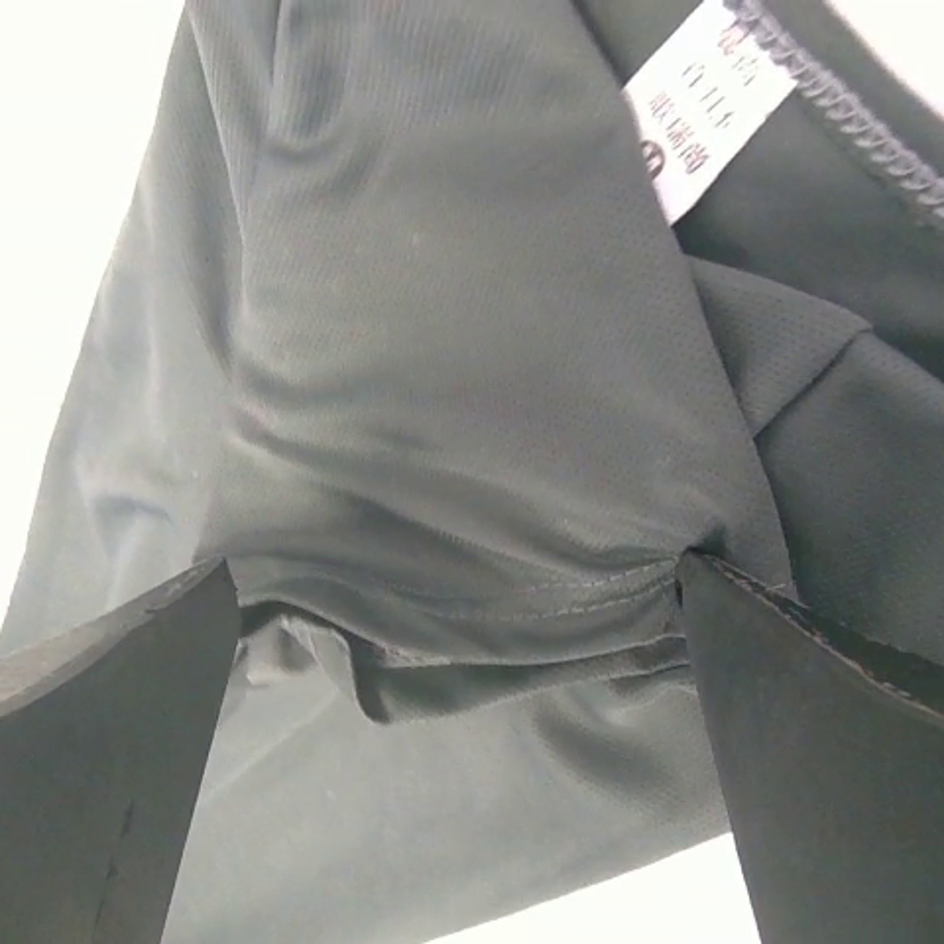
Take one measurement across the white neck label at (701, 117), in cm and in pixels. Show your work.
True span ≈ 2.3 cm
Edge pixels: (644, 63), (739, 152)
Apparent span = √((739 − 644)² + (152 − 63)²) = 130 px
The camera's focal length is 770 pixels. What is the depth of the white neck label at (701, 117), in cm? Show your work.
Distance from the camera = focal length × true span / apparent span = 770 × 2.3 / 130 = 13.6 cm
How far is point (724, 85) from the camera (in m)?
0.126
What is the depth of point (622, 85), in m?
0.135
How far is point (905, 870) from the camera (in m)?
0.075
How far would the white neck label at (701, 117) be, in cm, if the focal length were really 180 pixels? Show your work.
Distance from the camera = focal length × true span / apparent span = 180 × 2.3 / 130 = 3.2 cm
